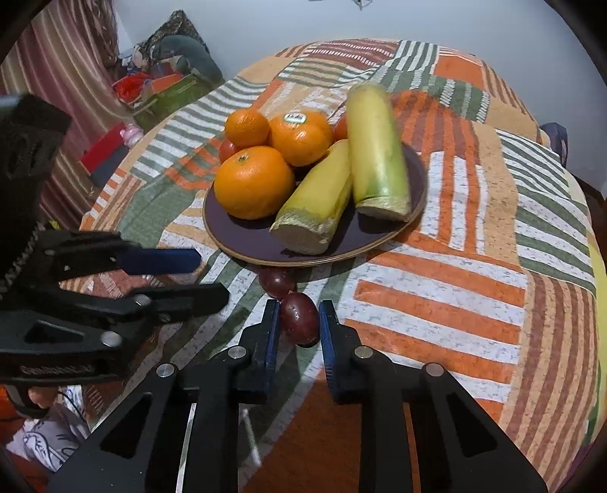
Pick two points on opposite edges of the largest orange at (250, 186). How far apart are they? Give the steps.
Real size ~ 5.6 cm
Edge pixels: (222, 206), (285, 162)
Size in pixels = sqrt((285 - 222)**2 + (206 - 162)**2) = 77 px
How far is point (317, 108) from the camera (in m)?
0.264
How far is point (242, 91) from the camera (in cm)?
37.3
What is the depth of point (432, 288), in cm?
11.7
